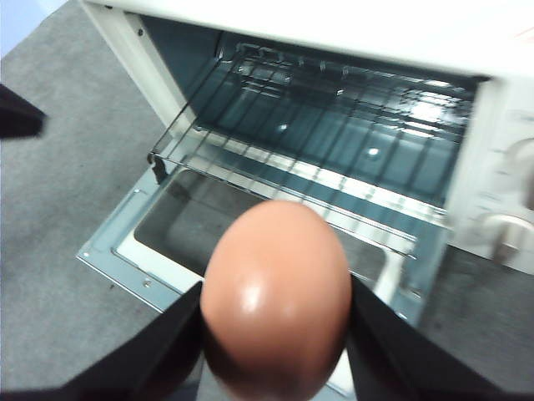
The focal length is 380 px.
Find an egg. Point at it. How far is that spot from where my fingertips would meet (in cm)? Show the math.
Where the fingertips would meet: pixel (276, 289), depth ≈ 12.3 cm
Egg: pixel (275, 298), depth ≈ 9.0 cm
Ahead = object depth - fingertip depth = 9.0 - 12.3 = -3.3 cm
Right of the fingertips ≈ 0.0 cm
Down from the fingertips ≈ -0.6 cm
Straight-line distance = √(ahead² + right² + down²) = √((-3.3)² + 0.0² + (-0.6)²) = 3.4 cm
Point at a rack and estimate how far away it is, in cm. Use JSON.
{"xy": [356, 142], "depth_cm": 39.0}
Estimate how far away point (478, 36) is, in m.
0.168
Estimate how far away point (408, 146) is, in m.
0.373
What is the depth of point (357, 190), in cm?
31.8
